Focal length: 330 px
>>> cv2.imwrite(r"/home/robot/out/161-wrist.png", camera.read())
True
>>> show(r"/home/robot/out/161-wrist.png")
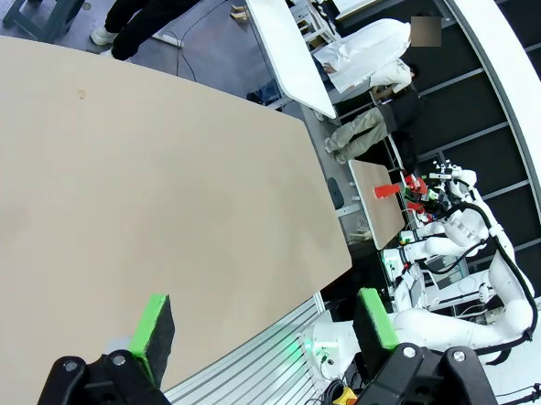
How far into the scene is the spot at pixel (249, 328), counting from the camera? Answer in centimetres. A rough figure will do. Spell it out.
Sixty-three centimetres.

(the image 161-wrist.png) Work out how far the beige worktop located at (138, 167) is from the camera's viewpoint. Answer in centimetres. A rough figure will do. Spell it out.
Fifty-four centimetres.

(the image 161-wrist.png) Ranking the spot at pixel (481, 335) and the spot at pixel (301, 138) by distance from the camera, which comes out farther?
The spot at pixel (301, 138).

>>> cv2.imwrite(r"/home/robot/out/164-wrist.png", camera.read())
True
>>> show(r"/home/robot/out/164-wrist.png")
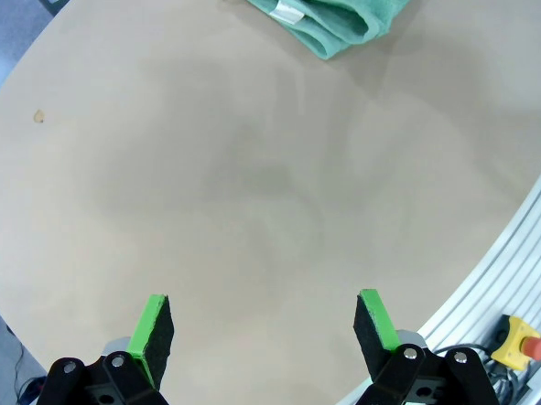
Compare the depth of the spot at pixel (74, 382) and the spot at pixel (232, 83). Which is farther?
The spot at pixel (232, 83).

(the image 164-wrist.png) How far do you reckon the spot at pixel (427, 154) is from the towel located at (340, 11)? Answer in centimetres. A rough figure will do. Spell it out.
Eighteen centimetres.

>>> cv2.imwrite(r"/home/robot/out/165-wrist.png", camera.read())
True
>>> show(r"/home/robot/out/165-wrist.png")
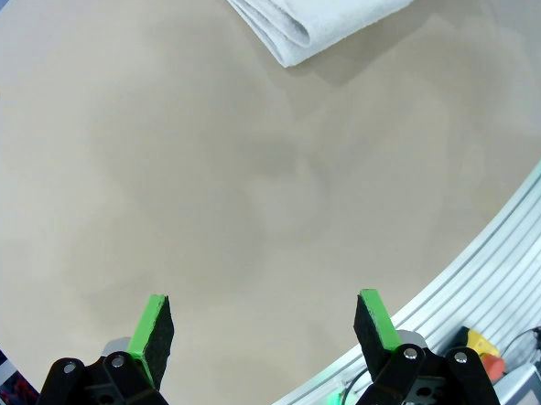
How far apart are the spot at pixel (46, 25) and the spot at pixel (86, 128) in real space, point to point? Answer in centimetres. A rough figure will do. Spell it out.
Fourteen centimetres.

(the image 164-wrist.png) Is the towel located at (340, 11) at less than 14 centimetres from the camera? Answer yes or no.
No.

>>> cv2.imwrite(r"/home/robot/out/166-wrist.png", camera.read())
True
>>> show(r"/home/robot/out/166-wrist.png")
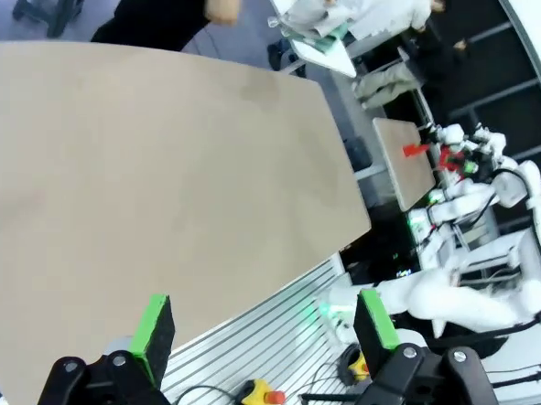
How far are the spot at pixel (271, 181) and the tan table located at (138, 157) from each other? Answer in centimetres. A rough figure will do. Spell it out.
Thirty-six centimetres.

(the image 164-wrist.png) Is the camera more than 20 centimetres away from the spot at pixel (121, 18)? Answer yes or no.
Yes.

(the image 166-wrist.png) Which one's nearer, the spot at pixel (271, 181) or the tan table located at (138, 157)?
The tan table located at (138, 157).

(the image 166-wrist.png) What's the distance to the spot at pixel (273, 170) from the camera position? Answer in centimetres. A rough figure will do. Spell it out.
Eighty-four centimetres.

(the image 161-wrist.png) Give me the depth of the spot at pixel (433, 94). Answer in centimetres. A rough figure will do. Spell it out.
Four hundred thirty-two centimetres.

